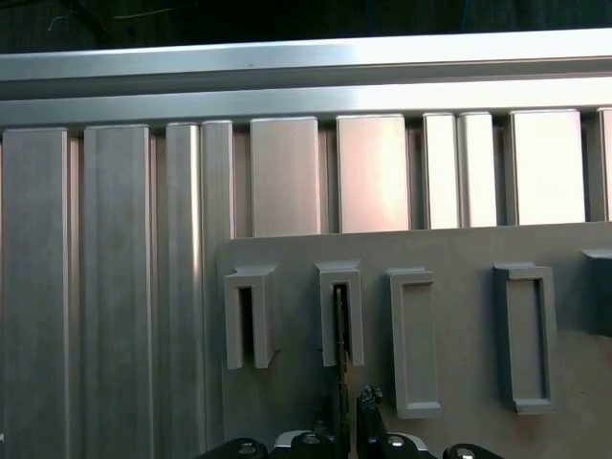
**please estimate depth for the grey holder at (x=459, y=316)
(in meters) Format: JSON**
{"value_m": 0.164}

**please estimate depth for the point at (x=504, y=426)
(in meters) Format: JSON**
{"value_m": 0.164}

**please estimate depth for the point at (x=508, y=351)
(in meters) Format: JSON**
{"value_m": 0.156}

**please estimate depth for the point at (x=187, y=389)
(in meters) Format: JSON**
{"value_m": 0.171}

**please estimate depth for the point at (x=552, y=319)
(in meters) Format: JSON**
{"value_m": 0.152}

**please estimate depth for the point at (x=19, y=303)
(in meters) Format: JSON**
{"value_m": 0.171}

